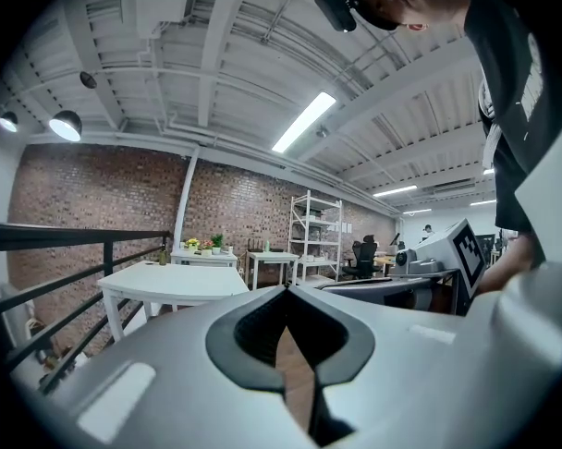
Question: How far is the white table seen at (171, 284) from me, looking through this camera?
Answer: 24.3 inches.

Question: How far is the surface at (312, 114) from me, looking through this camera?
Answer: 49.9 inches.

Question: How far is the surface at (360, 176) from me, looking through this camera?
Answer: 119.9 inches.

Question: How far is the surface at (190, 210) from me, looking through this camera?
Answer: 85.4 inches.

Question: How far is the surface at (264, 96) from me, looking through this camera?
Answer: 57.9 inches.

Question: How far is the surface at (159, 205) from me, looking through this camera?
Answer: 75.6 inches.

